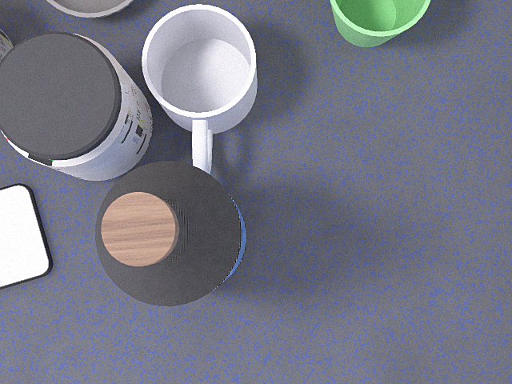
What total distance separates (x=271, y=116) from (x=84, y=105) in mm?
181

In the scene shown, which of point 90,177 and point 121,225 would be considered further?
point 90,177

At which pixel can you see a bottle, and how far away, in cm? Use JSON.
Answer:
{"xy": [163, 232], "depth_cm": 38.7}

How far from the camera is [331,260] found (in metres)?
0.686

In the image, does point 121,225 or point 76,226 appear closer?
point 121,225

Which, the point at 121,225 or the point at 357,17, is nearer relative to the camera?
the point at 121,225

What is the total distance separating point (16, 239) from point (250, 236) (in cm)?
16.6

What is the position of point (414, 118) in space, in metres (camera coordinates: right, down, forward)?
(0.114, -0.053, 0.691)

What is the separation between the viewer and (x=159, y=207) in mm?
387

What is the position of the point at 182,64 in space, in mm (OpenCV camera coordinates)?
(-53, -92, 691)

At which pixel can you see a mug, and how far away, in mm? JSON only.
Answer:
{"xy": [202, 73], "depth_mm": 690}

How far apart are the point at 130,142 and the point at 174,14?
0.282 feet

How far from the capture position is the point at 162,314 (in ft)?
2.246

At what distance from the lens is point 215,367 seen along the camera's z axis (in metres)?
0.682

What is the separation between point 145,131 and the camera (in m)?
0.652

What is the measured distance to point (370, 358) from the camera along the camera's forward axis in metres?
0.681

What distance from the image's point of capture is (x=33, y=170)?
2.269 ft

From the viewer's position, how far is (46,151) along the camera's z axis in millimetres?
547

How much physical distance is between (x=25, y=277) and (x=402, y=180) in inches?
10.89
